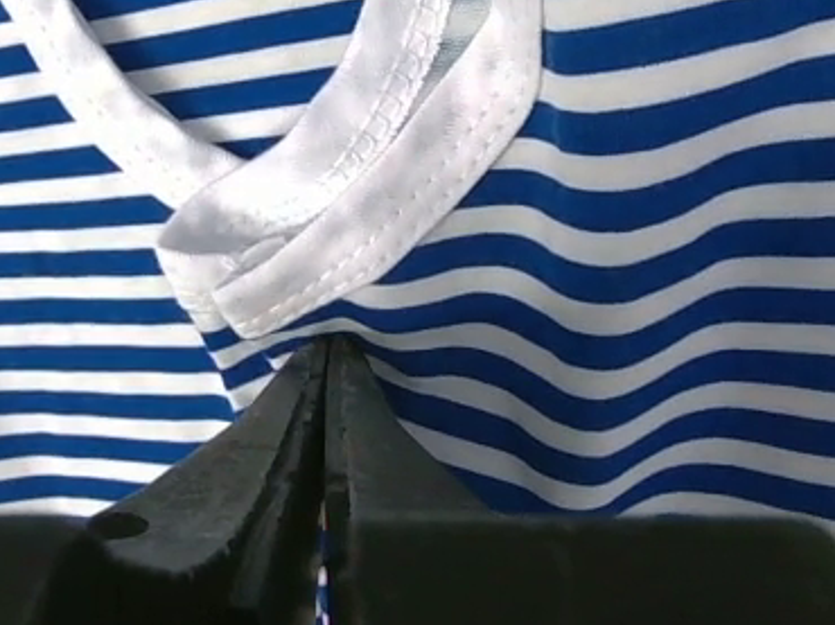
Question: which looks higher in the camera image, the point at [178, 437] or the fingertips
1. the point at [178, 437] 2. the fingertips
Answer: 2. the fingertips

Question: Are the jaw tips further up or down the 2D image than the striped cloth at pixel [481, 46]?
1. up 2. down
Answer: 2. down

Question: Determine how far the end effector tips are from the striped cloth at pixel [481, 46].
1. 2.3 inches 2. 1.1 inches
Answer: 1. 2.3 inches

